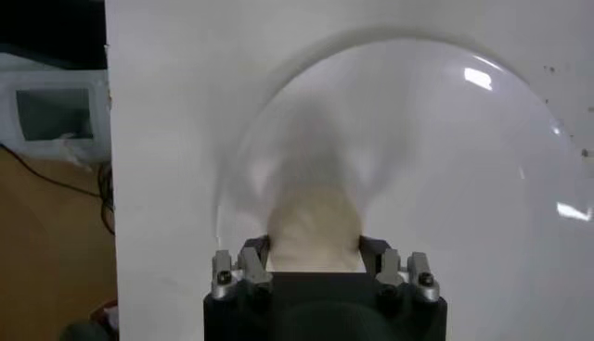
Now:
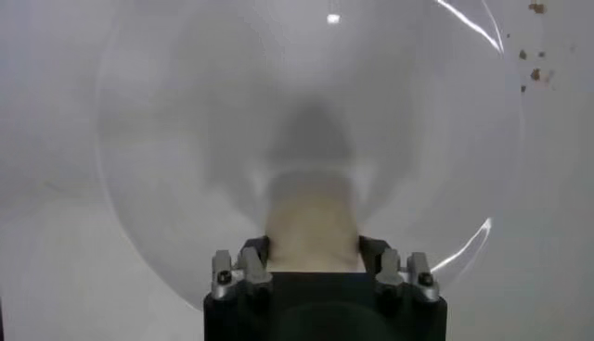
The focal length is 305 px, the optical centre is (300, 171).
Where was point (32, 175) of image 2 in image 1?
[154, 269]
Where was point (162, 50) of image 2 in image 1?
[271, 160]
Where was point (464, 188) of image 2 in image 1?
[539, 273]
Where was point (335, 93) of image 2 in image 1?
[419, 190]
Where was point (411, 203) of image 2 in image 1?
[489, 288]
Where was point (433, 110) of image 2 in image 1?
[508, 203]
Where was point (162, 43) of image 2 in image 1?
[271, 154]
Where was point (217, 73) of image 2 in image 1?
[316, 177]
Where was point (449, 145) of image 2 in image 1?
[524, 234]
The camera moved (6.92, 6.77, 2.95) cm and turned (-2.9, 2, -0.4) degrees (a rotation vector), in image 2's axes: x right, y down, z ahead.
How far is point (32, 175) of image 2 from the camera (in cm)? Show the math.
Match in image 1: (154, 269)
Lens distortion: small
Without the rotation = (154, 269) rotated by (2.9, -2, 0.4) degrees = (142, 253)
Disparity in x = 142 − 32 = 110 px
Pixels from centre = 142 − 300 = -158 px
Depth = (focal length × move right − pixels from centre × move ahead) ÷ disparity = (305 × 6.92 − (-158) × 2.95) ÷ 110 = (2110.6 − (-466.1)) ÷ 110 = 2576.7 ÷ 110 = 23.4 cm
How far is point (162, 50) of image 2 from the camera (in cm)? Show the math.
Match in image 1: (271, 160)
Lens distortion: small
Without the rotation = (271, 160) rotated by (2.9, -2, 0.4) degrees = (260, 144)
Disparity in x = 260 − 162 = 98 px
Pixels from centre = 260 − 300 = -40 px
Depth = (focal length × move right − pixels from centre × move ahead) ÷ disparity = (305 × 6.92 − (-40) × 2.95) ÷ 98 = (2110.6 − (-118)) ÷ 98 = 2228.6 ÷ 98 = 22.7 cm
